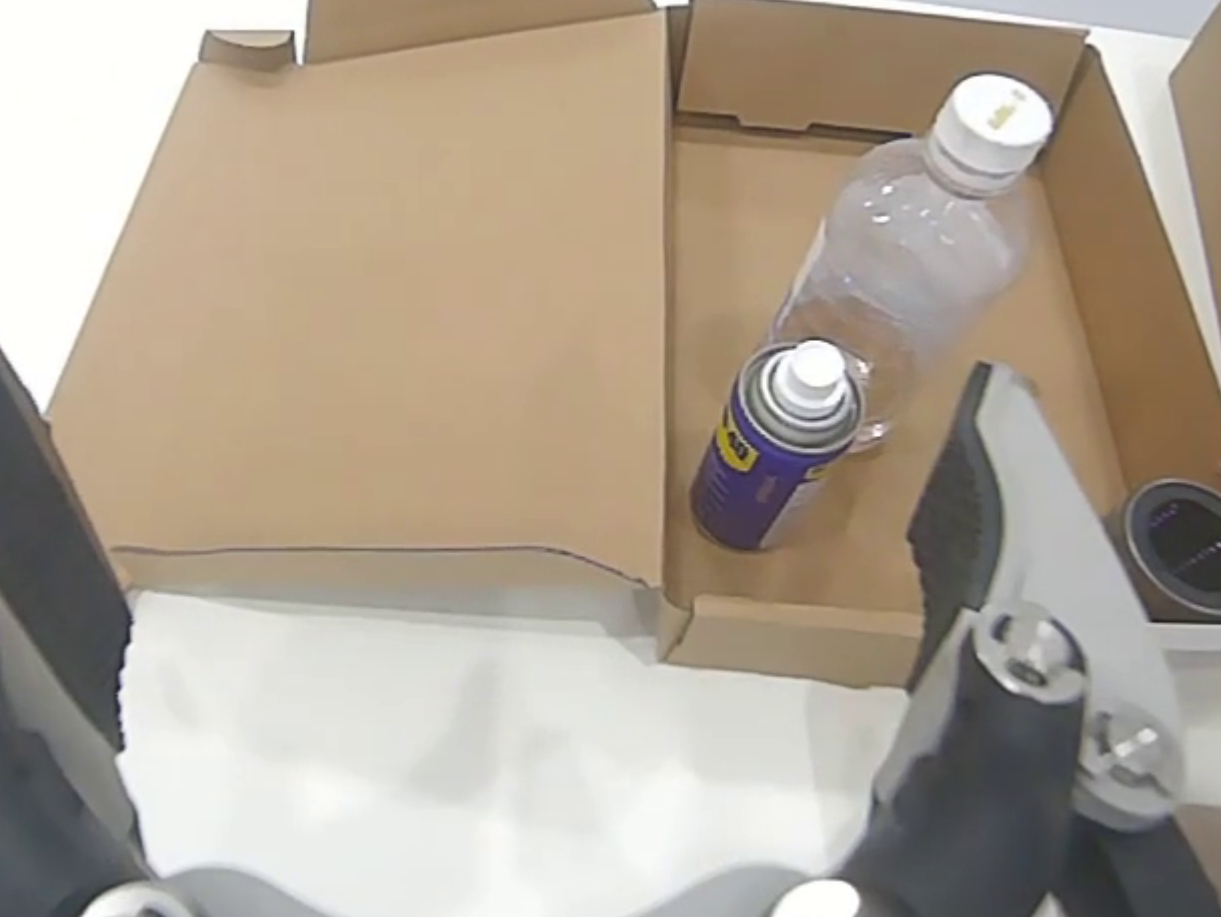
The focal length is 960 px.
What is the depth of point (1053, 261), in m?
0.48
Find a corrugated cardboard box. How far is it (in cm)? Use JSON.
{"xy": [435, 295], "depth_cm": 42.2}
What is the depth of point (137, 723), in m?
0.36
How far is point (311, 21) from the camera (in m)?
0.53
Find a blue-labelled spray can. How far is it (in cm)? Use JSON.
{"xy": [791, 411], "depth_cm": 31.9}
